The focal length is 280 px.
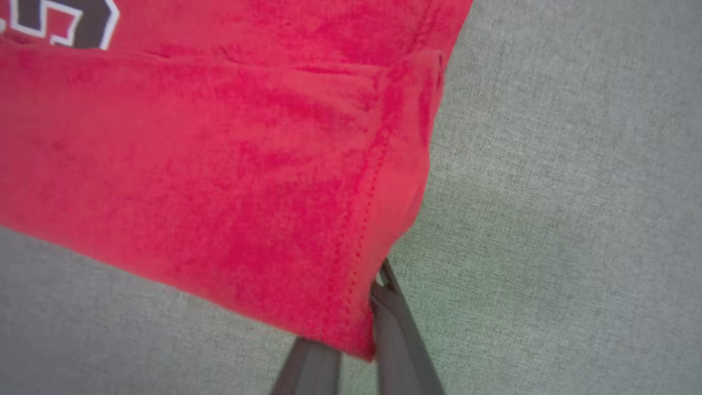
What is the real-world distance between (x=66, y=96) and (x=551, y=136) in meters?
0.215

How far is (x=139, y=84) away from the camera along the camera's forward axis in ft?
0.379

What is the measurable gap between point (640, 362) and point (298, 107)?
21.1 cm

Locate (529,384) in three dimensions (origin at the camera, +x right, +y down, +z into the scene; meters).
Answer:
(0.086, 0.091, 0.131)

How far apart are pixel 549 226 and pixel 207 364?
0.169m

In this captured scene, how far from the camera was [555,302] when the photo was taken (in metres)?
0.130

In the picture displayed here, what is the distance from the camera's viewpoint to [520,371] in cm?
13.1

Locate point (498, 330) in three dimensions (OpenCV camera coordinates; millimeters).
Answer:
(69, 62, 129)

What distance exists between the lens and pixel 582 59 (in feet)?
0.426

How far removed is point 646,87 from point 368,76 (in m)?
0.143

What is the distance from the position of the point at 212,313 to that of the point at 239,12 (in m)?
0.130

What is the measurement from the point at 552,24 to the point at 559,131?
0.052 metres

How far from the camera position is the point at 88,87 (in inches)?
4.55

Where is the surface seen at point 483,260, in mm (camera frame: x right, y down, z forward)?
(61, 29, 128)

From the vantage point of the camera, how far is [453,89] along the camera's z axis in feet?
0.413

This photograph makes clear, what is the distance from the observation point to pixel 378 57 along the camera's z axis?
0.116 metres

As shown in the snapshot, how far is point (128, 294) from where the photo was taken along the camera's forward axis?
0.123m

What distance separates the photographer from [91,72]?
11.5cm
